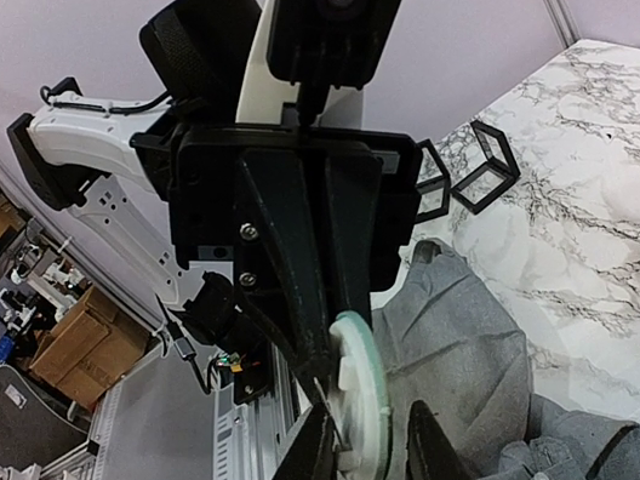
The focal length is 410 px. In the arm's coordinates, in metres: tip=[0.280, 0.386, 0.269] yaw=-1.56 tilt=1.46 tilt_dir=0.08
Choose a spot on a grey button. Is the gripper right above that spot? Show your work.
Grey button: pixel (541, 479)
Where the gripper would land: (369, 419)
Error right in the image ≈ 0.010 m
Error up in the image ≈ 0.017 m (measured in the arm's xy plane; from this camera angle, the point appears below the landing spot)
Image right, in the arm's axes = (cos(yaw), sin(yaw)) = (cos(-1.56), sin(-1.56)) = (0.011, -1.000)
Image up, in the arm's axes = (-sin(yaw), cos(yaw)) = (1.000, 0.011)
Move = error right · image right + error up · image up = 0.010 · (0.011, -1.000) + 0.017 · (1.000, 0.011) = (0.017, -0.010) m
Target = tip + move = (0.280, 0.386) + (0.017, -0.010) = (0.297, 0.376) m
Distance to move = √(0.017² + (-0.010)²) = 0.01972 m
Lined up (within 0.02 m)? 0.01972 < 0.02, so yes
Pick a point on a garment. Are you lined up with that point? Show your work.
Garment: pixel (452, 347)
Where the gripper would land: (369, 419)
Error right in the image ≈ -0.034 m (measured in the arm's xy plane; from this camera angle, the point appears right of the landing spot)
Error up in the image ≈ 0.153 m
Image right, in the arm's axes = (cos(yaw), sin(yaw)) = (cos(-1.56), sin(-1.56)) = (0.011, -1.000)
Image up, in the arm's axes = (-sin(yaw), cos(yaw)) = (1.000, 0.011)
Move = error right · image right + error up · image up = -0.034 · (0.011, -1.000) + 0.153 · (1.000, 0.011) = (0.153, 0.036) m
Target = tip + move = (0.280, 0.386) + (0.153, 0.036) = (0.433, 0.422) m
Distance to move = √(0.153² + 0.036²) = 0.157 m
Lined up (within 0.02 m)? 0.157 ≥ 0.02, so no
